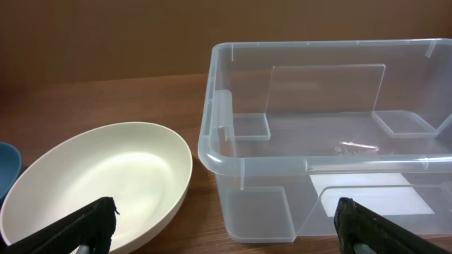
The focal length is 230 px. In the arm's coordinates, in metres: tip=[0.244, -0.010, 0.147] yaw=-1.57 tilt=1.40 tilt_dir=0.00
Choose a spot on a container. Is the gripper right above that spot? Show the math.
Container: pixel (327, 126)
Where the gripper would land: below the image
Gap right in the image ≈ 0.176 m
Gap up in the image ≈ 0.271 m
Image right, in the arm's axes = (cos(yaw), sin(yaw)) = (cos(-1.57), sin(-1.57)) = (0.001, -1.000)
Image up, in the arm's axes = (-sin(yaw), cos(yaw)) = (1.000, 0.001)
Move = gap right * image right + gap up * image up = 0.176 * (0.001, -1.000) + 0.271 * (1.000, 0.001) = (0.271, -0.176) m
Goal = tip + move = (0.244, -0.010) + (0.271, -0.176) = (0.515, -0.186) m
Distance to move = sqrt(0.271^2 + (-0.176)^2) = 0.323 m
Lined up (within 0.02 m)? 0.323 >= 0.02, so no
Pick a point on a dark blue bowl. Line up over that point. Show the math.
Dark blue bowl: pixel (10, 155)
Where the gripper would land: below the image
Gap right in the image ≈ -0.295 m
Gap up in the image ≈ 0.169 m
Image right, in the arm's axes = (cos(yaw), sin(yaw)) = (cos(-1.57), sin(-1.57)) = (0.001, -1.000)
Image up, in the arm's axes = (-sin(yaw), cos(yaw)) = (1.000, 0.001)
Move = gap right * image right + gap up * image up = -0.295 * (0.001, -1.000) + 0.169 * (1.000, 0.001) = (0.169, 0.295) m
Goal = tip + move = (0.244, -0.010) + (0.169, 0.295) = (0.413, 0.285) m
Distance to move = sqrt(0.169^2 + 0.295^2) = 0.340 m
Lined up before the move (within 0.02 m)? 0.340 >= 0.02, so no
